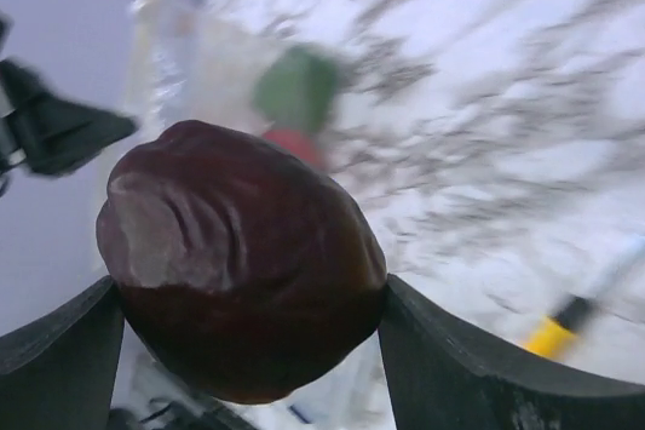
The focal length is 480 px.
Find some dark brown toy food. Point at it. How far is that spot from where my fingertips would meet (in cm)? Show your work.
Where the fingertips would meet: at (254, 282), depth ≈ 14.9 cm
Dark brown toy food: at (241, 253), depth ≈ 11.2 cm
Forward = object depth - fingertip depth = 11.2 - 14.9 = -3.7 cm
Right of the fingertips ≈ -0.2 cm
Down from the fingertips ≈ -1.2 cm
Distance = √(forward² + right² + down²) = √((-3.7)² + (-0.2)² + (-1.2)²) = 3.9 cm
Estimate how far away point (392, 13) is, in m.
0.461
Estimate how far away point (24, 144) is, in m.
0.394
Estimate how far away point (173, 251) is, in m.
0.116
